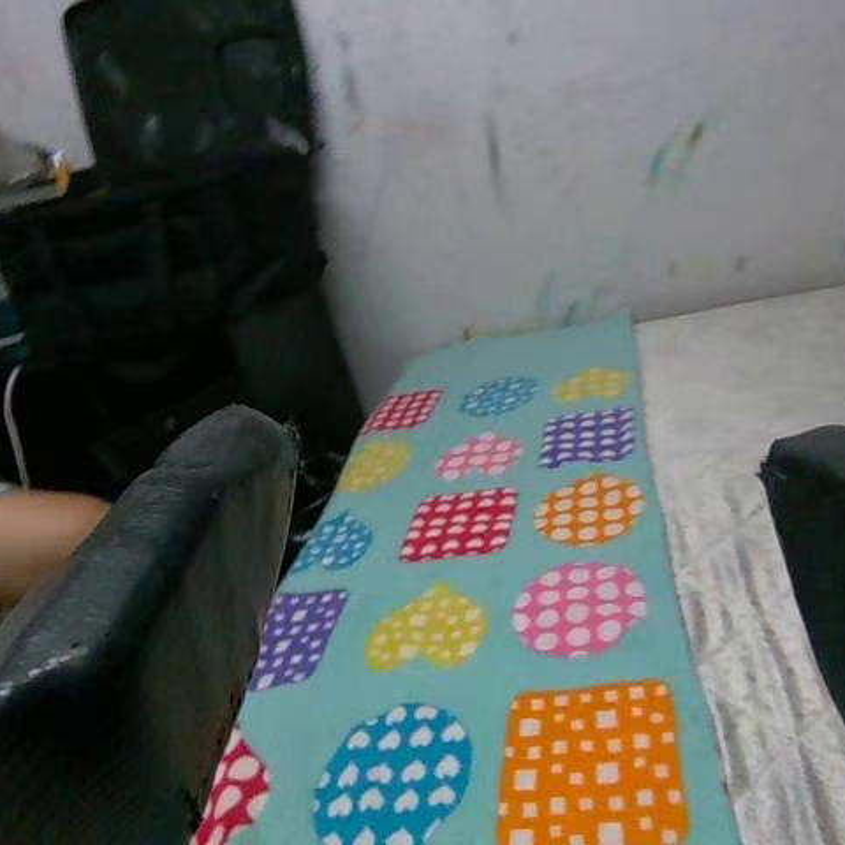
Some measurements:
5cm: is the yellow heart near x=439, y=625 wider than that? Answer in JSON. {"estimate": true}
